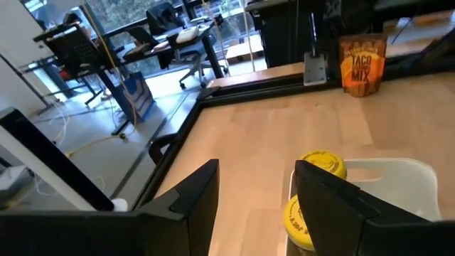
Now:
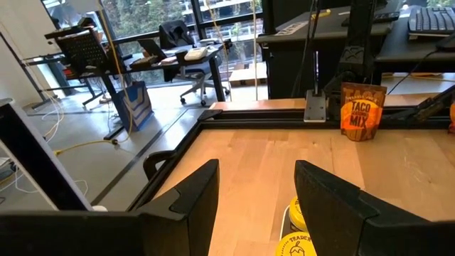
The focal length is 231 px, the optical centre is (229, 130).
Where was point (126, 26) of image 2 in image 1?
[114, 18]
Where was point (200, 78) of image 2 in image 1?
[196, 60]
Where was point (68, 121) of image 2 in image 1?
[75, 123]
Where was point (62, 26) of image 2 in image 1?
[48, 27]
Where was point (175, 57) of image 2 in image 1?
[167, 41]
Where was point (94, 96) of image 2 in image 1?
[94, 94]
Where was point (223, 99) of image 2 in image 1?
[222, 77]
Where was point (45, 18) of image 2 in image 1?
[30, 21]
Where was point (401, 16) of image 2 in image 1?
out of view
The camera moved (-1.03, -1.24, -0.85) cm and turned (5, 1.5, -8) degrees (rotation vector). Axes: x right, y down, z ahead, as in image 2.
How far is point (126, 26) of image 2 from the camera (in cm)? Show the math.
In image 1: (114, 18)
Lens distortion: small
Corrected for the turn = (114, 18) rotated by (-5, -1.5, 8) degrees = (126, 26)
Shift in x = 126 − 126 = 0 px, too small to triangulate
Depth by eye ≈ 339.7 cm
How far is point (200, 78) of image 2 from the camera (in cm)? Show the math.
In image 1: (196, 60)
Lens distortion: small
Corrected for the turn = (196, 60) rotated by (-5, -1.5, 8) degrees = (199, 77)
Shift in x = 199 − 200 = -1 px, too small to triangulate
Depth by eye ≈ 303.7 cm
